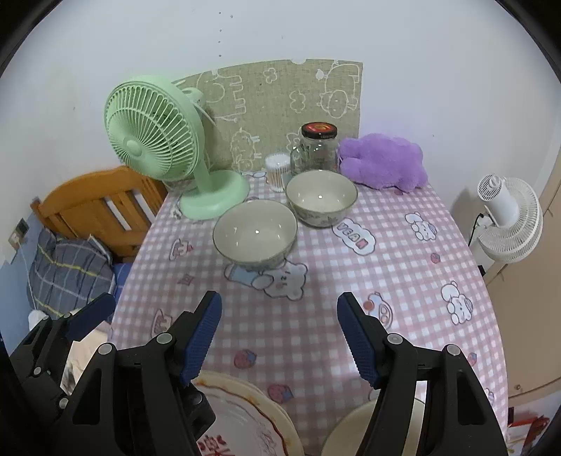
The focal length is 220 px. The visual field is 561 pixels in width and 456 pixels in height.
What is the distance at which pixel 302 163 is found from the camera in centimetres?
41.9

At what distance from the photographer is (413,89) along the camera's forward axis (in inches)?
13.41

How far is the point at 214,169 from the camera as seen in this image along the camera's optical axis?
54.7cm

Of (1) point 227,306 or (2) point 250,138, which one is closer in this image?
(1) point 227,306

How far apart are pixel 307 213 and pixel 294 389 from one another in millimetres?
256

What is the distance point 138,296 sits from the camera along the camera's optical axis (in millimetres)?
329

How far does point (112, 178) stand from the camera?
0.510 m

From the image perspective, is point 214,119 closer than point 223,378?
No

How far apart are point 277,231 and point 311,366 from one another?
0.215 metres

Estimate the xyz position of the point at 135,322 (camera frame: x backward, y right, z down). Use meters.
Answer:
(-0.296, -0.249, 0.142)

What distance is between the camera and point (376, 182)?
43.6 centimetres

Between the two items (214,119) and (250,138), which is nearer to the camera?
(214,119)

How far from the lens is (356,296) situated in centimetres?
30.2

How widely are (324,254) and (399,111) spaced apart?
0.401m

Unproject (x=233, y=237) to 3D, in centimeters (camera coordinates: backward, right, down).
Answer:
(-34.4, -7.2, -0.5)

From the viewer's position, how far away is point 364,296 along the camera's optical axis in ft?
0.983

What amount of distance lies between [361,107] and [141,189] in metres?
0.637
